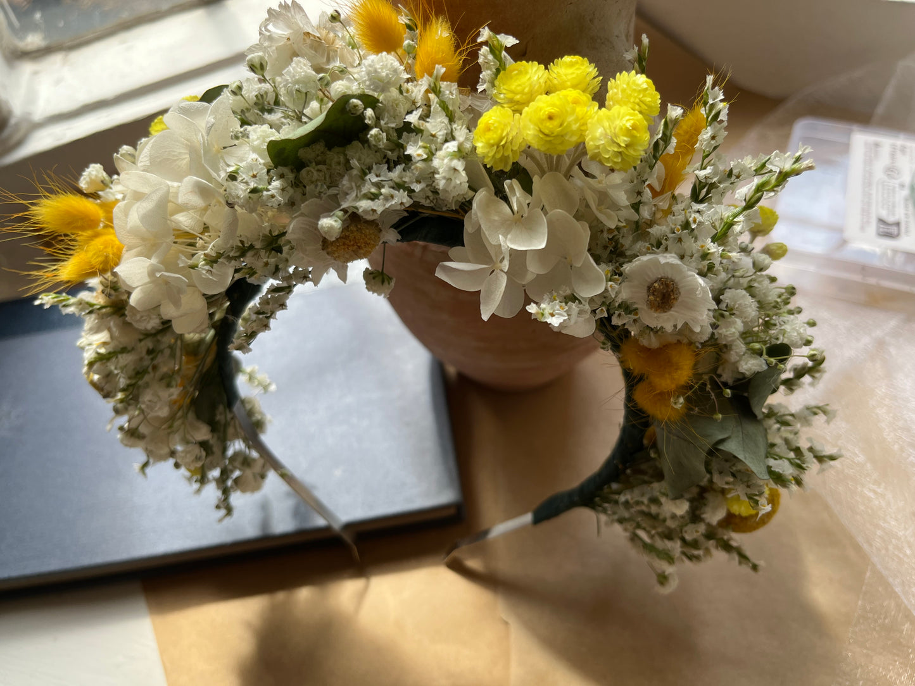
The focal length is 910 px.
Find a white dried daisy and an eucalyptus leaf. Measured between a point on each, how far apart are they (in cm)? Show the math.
White dried daisy: pixel (666, 293), depth ≈ 29.5 cm
Eucalyptus leaf: pixel (322, 131), depth ≈ 29.6 cm
Offset across the image ≈ 12.3 cm
Depth offset = 29.6 − 29.5 = 0.1 cm
Total distance = √(offset across the image² + depth offset²) = √(12.3² + 0.1²) = 12.3 cm
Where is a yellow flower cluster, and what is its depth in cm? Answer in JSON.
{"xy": [538, 110], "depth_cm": 27.8}
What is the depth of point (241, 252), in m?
0.309
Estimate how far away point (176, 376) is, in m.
0.385
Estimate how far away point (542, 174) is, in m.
0.307
